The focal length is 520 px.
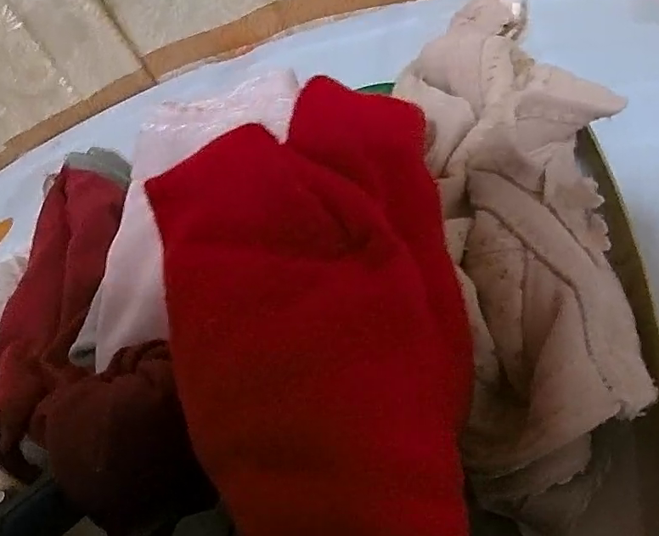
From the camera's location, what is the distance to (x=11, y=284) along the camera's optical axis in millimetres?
211

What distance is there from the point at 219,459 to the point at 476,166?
79 mm

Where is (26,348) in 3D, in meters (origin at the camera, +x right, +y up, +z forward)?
(-0.113, -0.027, 0.172)

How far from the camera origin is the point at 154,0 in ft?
1.472

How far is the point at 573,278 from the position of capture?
0.102m

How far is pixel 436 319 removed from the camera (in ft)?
0.300

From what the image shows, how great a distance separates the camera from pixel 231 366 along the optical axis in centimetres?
8.5

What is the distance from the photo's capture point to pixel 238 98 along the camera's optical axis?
0.570 ft

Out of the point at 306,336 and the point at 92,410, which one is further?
the point at 92,410

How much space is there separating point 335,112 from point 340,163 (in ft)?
0.039

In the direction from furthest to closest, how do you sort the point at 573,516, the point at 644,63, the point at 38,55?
the point at 38,55 → the point at 644,63 → the point at 573,516

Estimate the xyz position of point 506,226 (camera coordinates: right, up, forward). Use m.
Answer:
(0.037, 0.009, 0.106)

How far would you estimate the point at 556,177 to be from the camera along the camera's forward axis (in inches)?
4.45

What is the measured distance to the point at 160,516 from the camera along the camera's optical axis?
0.118 m

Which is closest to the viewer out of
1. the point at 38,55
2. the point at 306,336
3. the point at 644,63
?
the point at 306,336

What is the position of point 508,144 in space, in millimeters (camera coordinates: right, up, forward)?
(40, 29, 113)

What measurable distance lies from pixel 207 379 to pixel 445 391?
4.1 centimetres

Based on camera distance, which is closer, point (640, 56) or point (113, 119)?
point (640, 56)

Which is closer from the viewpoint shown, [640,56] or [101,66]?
[640,56]

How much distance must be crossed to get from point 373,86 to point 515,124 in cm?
20.7

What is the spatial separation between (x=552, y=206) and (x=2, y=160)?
2.379ft

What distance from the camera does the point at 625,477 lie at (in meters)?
0.109

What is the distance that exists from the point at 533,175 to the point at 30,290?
0.184 metres
